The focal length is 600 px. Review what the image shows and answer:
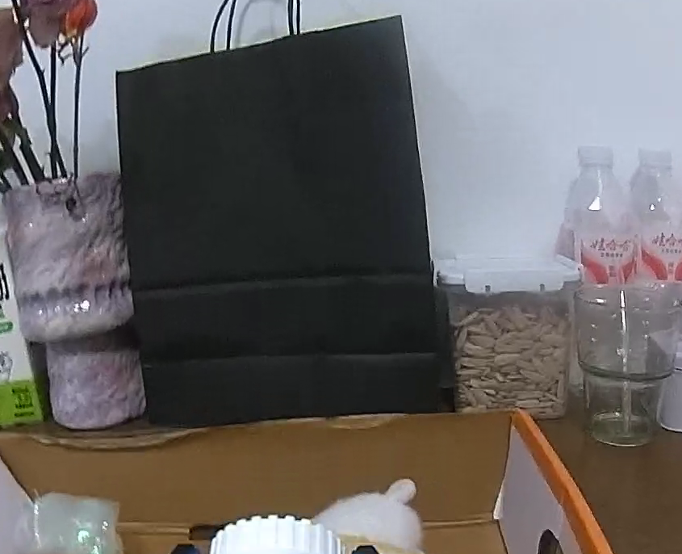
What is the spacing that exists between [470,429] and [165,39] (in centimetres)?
48.5

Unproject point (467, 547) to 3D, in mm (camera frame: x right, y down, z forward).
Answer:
(70, 139, 290)

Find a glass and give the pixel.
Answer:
(626, 360)

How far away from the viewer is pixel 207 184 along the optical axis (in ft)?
1.560

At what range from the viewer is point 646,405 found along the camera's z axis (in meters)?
0.411

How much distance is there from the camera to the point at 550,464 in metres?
0.237

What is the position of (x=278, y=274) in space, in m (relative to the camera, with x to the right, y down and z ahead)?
(-0.049, -0.002, 0.474)

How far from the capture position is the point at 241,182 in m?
0.470

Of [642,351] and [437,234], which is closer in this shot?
[642,351]

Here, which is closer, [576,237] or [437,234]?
[576,237]

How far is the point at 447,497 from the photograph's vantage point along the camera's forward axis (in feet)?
1.019

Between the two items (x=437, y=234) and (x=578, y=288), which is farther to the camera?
(x=437, y=234)

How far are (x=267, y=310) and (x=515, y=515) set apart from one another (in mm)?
263

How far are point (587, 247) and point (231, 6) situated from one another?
1.282 feet

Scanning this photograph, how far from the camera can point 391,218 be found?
17.65 inches

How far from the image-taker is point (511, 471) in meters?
0.296

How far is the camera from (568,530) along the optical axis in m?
0.203

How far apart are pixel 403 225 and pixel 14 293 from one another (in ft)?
1.188

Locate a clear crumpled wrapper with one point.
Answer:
(69, 538)

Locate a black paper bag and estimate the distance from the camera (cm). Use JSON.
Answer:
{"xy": [275, 223], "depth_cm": 47.0}
